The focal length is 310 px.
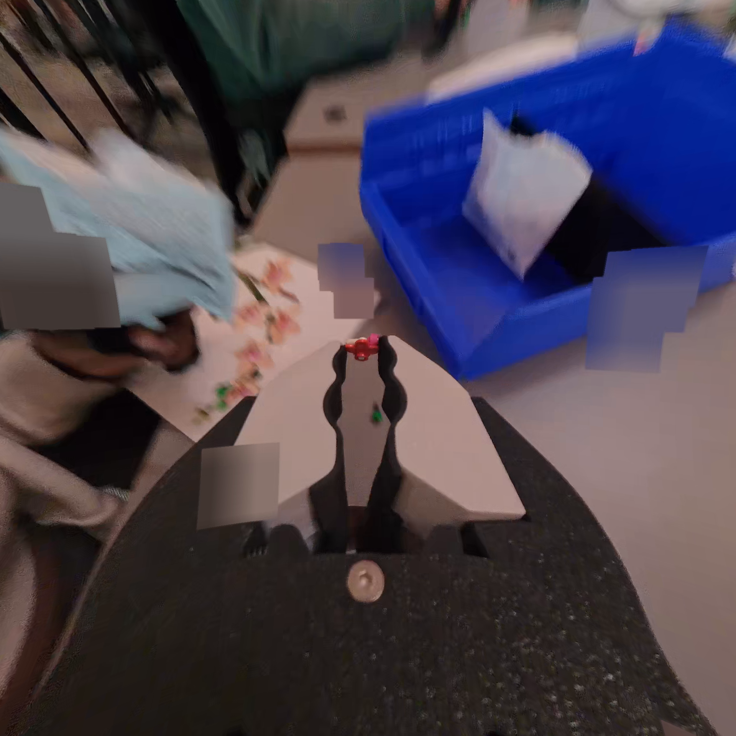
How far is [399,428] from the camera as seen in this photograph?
0.271 feet

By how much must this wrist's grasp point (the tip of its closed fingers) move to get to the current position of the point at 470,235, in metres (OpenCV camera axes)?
(0.107, -0.126, 0.175)

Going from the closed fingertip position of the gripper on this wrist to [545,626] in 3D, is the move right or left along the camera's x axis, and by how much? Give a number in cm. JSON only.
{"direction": "right", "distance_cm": 2.7}

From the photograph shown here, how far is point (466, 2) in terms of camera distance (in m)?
0.58

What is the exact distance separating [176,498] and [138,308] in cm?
14.0

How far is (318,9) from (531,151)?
47.2 cm

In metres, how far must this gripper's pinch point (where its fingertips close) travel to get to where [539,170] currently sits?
0.21

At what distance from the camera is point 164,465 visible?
0.785 ft

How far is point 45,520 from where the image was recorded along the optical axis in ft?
0.93

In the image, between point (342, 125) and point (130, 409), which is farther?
point (342, 125)

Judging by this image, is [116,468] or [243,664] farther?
[116,468]

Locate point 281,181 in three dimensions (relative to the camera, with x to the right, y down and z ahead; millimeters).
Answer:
(-113, -245, 405)

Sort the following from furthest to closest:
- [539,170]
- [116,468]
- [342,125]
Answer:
[342,125] > [116,468] > [539,170]

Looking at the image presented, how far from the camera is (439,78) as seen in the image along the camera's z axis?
47.9 centimetres

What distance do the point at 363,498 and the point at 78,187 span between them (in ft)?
0.70

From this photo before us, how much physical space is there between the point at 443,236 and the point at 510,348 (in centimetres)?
17.3

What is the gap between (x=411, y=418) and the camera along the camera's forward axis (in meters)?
0.09

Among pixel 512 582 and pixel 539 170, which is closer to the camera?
pixel 512 582

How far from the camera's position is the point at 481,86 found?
25.3cm

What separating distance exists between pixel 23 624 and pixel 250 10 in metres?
0.75

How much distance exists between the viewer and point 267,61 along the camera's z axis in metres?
0.49

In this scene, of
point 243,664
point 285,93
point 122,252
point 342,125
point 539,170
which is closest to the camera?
point 243,664

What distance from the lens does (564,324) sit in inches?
7.72

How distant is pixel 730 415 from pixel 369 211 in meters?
0.31

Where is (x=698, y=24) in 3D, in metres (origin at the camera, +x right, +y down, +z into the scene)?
(0.519, -0.540, 0.485)

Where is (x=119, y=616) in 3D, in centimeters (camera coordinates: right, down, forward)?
(-3.9, 3.9, 4.8)

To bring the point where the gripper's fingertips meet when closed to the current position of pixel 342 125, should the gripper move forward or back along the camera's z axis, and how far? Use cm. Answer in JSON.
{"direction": "forward", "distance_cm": 29.2}
